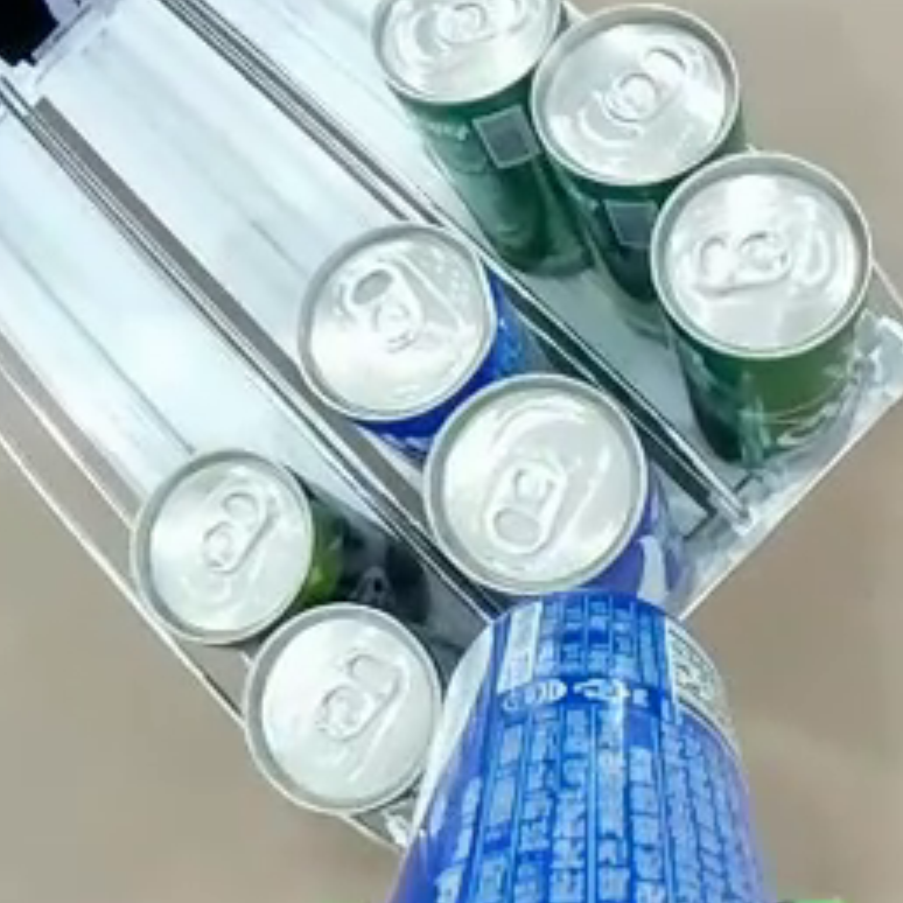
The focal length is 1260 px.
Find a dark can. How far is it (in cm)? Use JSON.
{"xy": [638, 106], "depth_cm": 29.5}
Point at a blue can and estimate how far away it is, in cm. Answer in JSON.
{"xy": [414, 327], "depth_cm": 29.8}
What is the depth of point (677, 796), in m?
0.153
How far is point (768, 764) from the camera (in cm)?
41.0
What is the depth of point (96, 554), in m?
0.458
